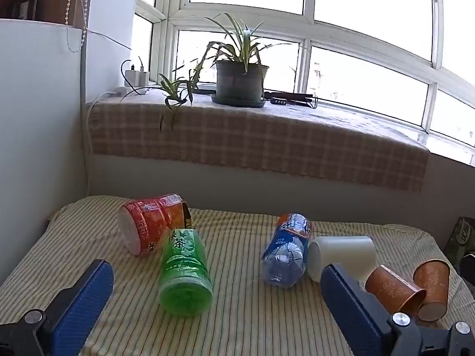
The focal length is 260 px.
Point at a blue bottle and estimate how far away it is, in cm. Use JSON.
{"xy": [286, 251], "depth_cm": 32.2}
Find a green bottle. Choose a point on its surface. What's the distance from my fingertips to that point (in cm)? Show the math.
Where the fingertips would meet: pixel (213, 260), depth: about 13.1 cm
Green bottle: pixel (184, 273), depth: about 27.8 cm
Ahead = object depth - fingertip depth = 27.8 - 13.1 = 14.7 cm
Right of the fingertips: about -3.3 cm
Down from the fingertips: about 5.6 cm
Distance = sqrt(ahead^2 + right^2 + down^2) = sqrt(14.7^2 + (-3.3)^2 + 5.6^2) = 16.1 cm
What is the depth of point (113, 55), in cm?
61.7
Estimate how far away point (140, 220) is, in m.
0.345
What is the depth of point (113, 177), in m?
0.622
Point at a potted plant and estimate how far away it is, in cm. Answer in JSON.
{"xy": [240, 77], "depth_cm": 58.9}
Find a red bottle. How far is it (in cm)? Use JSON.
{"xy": [151, 224], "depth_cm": 35.1}
